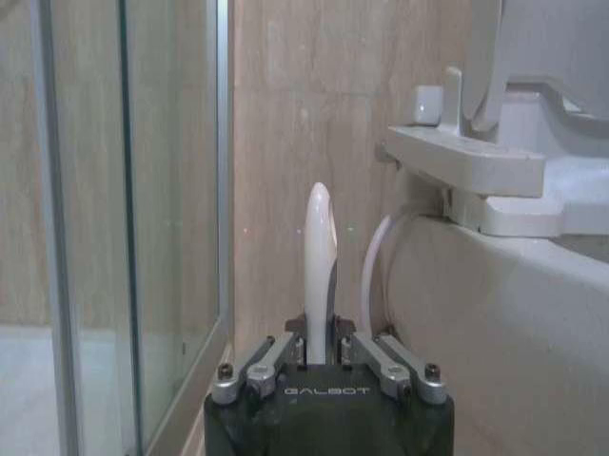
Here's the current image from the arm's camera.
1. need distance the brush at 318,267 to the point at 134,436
0.349 m
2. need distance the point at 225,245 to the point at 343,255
0.261 m
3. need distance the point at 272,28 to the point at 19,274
0.693 m
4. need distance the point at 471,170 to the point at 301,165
0.455 m
